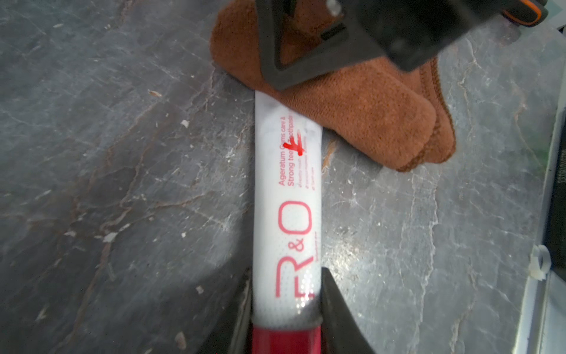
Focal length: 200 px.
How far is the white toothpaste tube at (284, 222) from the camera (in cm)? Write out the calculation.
True span ≈ 3.2 cm
Edge pixels: (254, 222), (321, 222)
Span in pixels = 321 - 254 = 67 px
Distance from the camera = focal length * true span / span in pixels = 200 * 3.2 / 67 = 9.6 cm
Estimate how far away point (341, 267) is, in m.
0.111
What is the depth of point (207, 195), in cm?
10.6
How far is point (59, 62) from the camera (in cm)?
10.9
